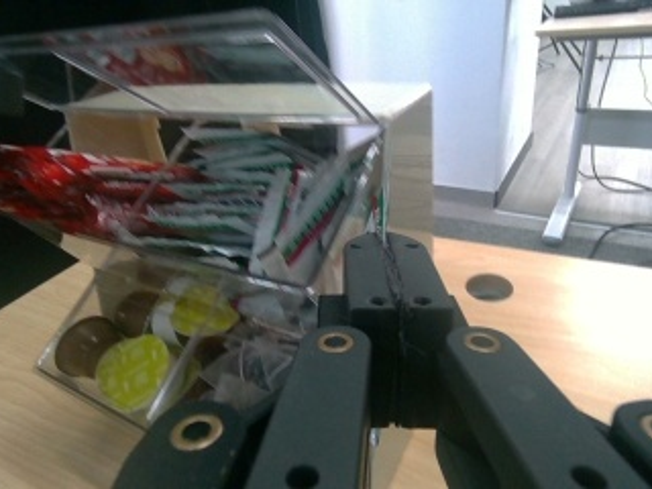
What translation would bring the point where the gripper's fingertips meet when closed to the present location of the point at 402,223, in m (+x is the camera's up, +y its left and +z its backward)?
(0.019, -0.031, -0.141)

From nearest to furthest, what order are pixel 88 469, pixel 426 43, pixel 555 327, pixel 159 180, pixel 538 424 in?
pixel 538 424
pixel 159 180
pixel 88 469
pixel 555 327
pixel 426 43

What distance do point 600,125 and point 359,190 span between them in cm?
183.9

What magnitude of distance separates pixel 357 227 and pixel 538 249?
1597 mm

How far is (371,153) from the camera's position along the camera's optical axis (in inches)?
8.39

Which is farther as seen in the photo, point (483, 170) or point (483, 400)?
point (483, 170)

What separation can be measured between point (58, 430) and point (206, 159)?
0.297m

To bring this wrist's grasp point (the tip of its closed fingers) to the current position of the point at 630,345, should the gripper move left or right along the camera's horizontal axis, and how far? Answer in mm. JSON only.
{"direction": "right", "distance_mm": 259}

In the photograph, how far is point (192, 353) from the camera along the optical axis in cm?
32.1

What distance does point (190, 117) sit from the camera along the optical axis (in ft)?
0.894

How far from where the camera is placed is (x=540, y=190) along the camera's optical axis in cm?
196.0

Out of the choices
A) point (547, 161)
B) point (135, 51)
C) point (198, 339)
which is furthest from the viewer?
point (547, 161)

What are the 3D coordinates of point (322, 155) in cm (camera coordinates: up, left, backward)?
(5.0, 0.1, -24.8)

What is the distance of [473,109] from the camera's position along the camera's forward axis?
1.760 meters

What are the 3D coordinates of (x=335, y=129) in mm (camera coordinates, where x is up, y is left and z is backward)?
(60, -5, -229)

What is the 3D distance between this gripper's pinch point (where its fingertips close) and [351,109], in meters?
0.107

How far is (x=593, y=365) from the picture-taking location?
0.370 meters

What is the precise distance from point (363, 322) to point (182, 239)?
18.3 cm

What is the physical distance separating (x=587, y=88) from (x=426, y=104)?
1714 mm

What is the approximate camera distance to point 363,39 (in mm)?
1828

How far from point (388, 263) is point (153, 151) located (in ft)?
1.173

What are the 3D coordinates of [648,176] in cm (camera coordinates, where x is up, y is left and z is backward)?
(31.6, -149.4, -197.4)

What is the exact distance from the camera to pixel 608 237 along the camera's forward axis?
5.379 feet

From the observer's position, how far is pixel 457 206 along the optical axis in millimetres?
1929

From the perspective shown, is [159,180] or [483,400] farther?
[159,180]

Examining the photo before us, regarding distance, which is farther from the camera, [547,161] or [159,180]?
[547,161]

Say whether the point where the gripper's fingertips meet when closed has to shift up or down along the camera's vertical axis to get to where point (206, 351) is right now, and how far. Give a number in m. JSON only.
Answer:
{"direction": "down", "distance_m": 0.072}
